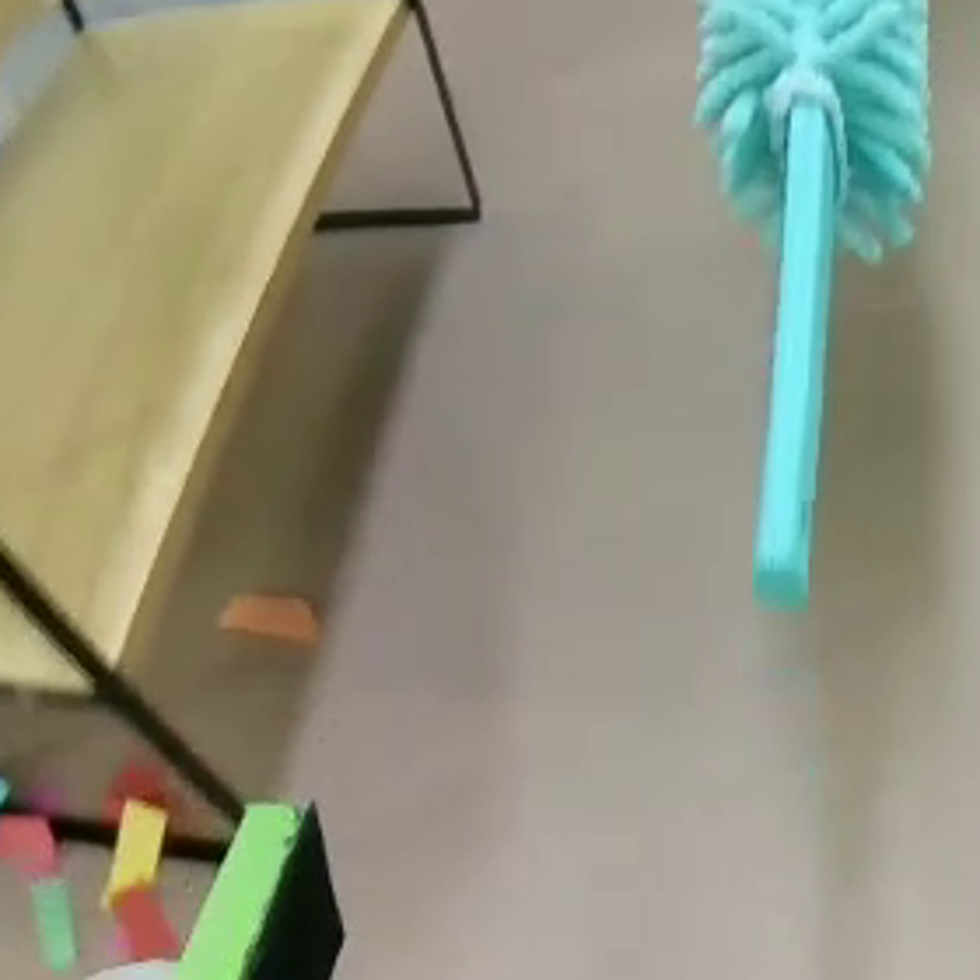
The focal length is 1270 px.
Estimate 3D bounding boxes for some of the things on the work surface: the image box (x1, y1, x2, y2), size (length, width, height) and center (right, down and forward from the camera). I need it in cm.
1. yellow paper piece: [102, 802, 168, 906], [4.5, 1.9, 1.6], [-15.8, 15.9, 53.0] cm

